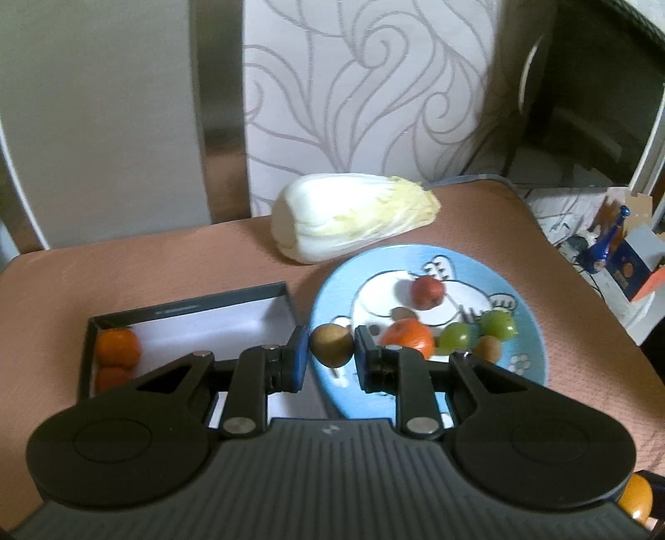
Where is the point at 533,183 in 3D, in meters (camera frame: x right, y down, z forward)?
(0.411, -0.162, 0.529)

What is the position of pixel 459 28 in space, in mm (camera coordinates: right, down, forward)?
(196, -360, 349)

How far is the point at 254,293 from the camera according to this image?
0.228 metres

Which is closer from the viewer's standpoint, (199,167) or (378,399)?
(378,399)

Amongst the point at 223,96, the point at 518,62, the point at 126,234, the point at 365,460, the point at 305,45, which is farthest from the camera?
the point at 518,62

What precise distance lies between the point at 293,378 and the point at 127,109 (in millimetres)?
333

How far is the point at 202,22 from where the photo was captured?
0.722 ft

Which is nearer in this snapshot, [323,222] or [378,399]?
[378,399]

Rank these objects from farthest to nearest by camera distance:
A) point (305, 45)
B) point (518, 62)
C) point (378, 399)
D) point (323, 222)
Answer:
point (518, 62), point (305, 45), point (323, 222), point (378, 399)

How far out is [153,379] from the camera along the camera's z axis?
74mm

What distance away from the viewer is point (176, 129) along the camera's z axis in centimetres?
29.6

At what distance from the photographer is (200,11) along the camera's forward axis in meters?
0.211

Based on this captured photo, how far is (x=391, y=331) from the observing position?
8.62 inches

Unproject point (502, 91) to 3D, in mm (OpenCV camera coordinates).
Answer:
(314, -315, 448)

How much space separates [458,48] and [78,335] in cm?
61.4

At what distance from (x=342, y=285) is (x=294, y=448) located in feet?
0.675

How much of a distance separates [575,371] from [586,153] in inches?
23.48

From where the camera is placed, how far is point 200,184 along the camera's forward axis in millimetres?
352

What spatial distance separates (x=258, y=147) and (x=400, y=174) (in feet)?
0.817

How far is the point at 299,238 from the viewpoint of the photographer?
267 mm

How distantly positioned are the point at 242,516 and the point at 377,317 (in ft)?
0.755

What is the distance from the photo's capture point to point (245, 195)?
377 mm

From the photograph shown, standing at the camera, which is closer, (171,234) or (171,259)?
(171,259)
